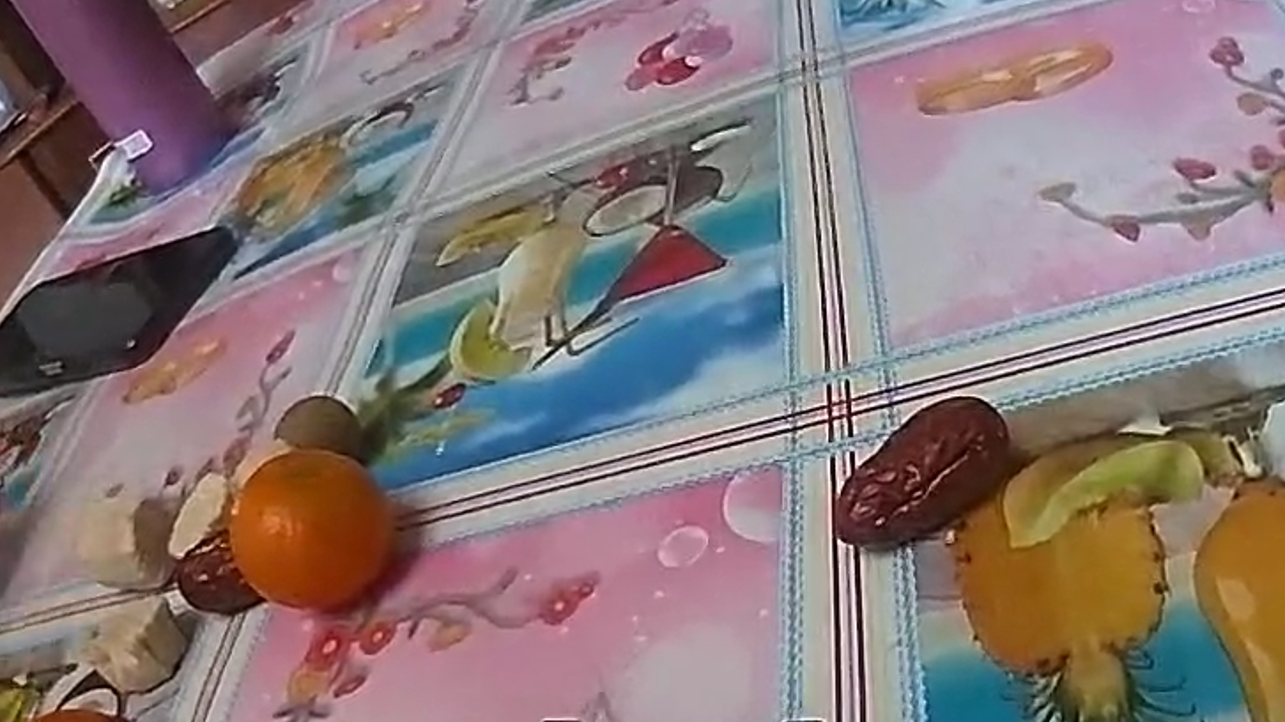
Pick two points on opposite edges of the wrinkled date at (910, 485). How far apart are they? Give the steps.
True size ≈ 3.3 cm
Endpoints: (839, 539), (1001, 418)
Size in pixels = √((1001 − 839)² + (539 − 418)²) = 202 px
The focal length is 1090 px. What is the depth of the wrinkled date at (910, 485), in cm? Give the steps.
Depth = focal length × true size / size in pixels = 1090 × 3.3 / 202 = 17.8 cm
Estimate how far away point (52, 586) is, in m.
0.29
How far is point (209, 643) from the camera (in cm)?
23.9
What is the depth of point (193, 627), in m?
0.25
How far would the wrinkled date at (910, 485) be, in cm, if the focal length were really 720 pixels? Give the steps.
Depth = focal length × true size / size in pixels = 720 × 3.3 / 202 = 11.8 cm
